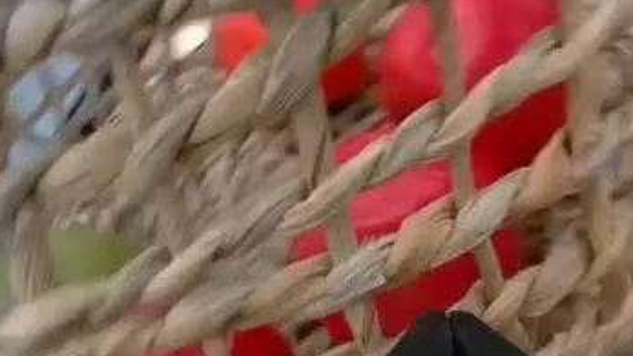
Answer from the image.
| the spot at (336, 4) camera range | 9.8 cm. |
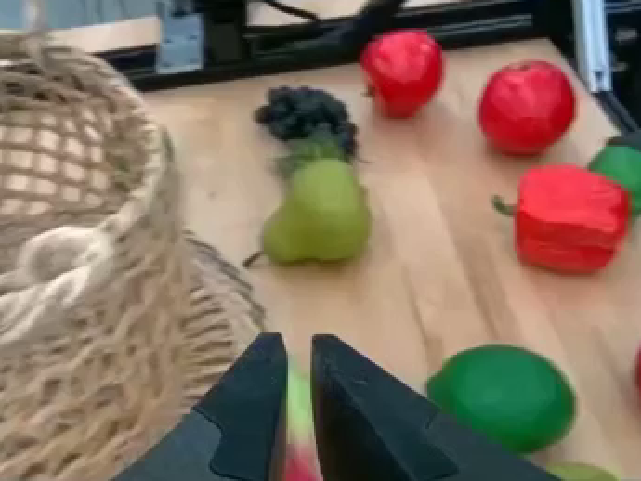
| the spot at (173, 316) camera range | 32.8 cm. |
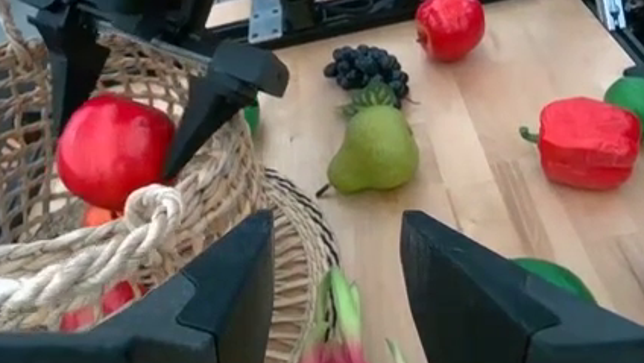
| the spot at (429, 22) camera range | 57.7 cm. |
